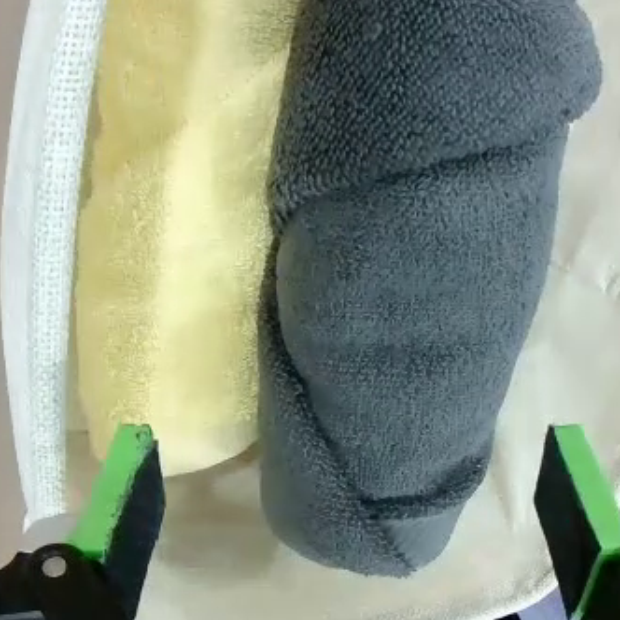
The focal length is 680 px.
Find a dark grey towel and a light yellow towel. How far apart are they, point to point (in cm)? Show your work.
Dark grey towel: at (415, 228), depth ≈ 15.5 cm
Light yellow towel: at (182, 189), depth ≈ 17.7 cm
Offset across the image ≈ 6.2 cm
Depth offset = 17.7 − 15.5 = 2.2 cm
Distance = √(offset across the image² + depth offset²) = √(6.2² + 2.2²) = 6.6 cm
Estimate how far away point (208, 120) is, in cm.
17.1
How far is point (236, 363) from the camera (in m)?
0.213
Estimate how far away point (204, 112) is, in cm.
17.0
